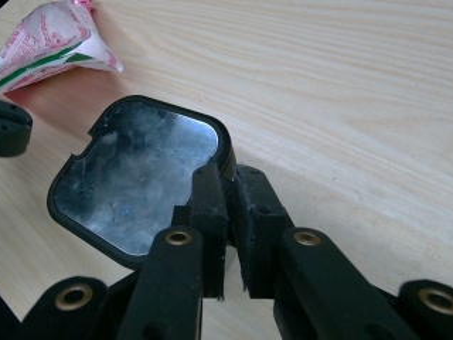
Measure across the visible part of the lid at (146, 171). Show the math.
Physical size ~ 7.2 cm
Edge pixels: (93, 245), (191, 111)
Apparent size = sqrt((191 - 93)**2 + (245 - 111)**2) = 166 px
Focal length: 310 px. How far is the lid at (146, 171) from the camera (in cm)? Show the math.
Depth = focal length * physical size / apparent size = 310 * 7.2 / 166 = 13.4 cm
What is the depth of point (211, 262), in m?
0.08
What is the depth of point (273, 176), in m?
0.21
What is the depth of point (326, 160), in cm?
20.8
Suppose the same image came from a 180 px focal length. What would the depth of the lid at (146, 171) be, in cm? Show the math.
Depth = focal length * physical size / apparent size = 180 * 7.2 / 166 = 7.8 cm
